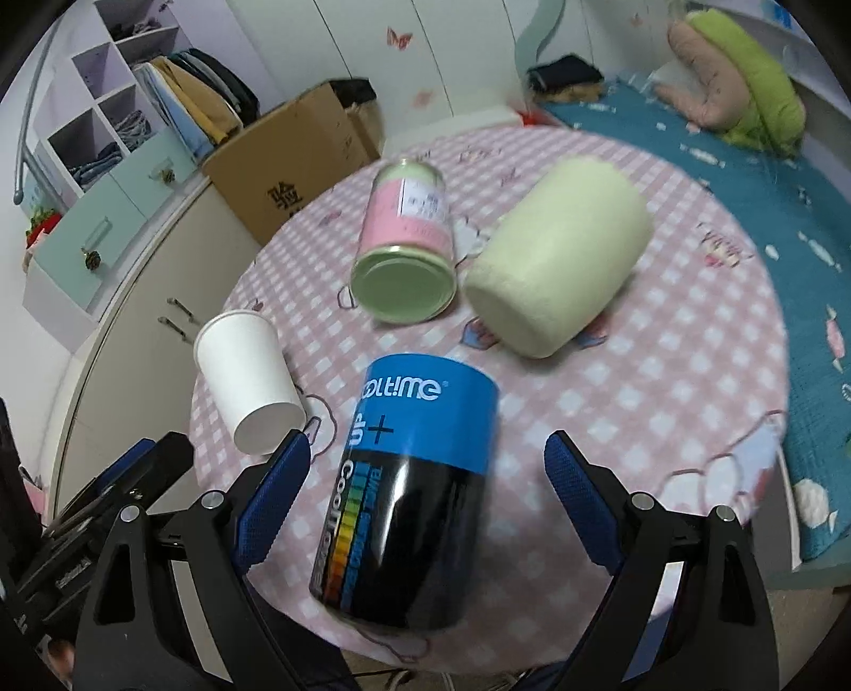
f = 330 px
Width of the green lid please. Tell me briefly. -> Around 6.4 centimetres, I'd say.
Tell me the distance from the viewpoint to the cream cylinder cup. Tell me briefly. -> Depth: 13.5 centimetres.
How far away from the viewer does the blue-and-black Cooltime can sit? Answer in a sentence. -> I'd say 10.2 centimetres.
